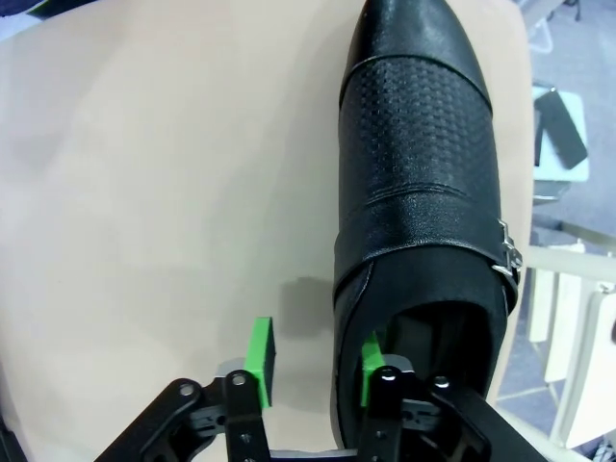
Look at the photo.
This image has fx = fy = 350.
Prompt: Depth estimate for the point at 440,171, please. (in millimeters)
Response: 122

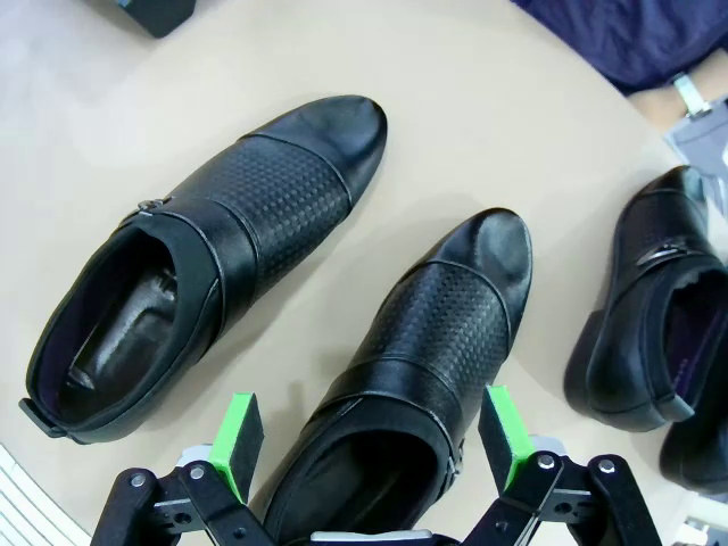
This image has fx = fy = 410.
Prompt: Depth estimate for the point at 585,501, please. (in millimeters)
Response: 83

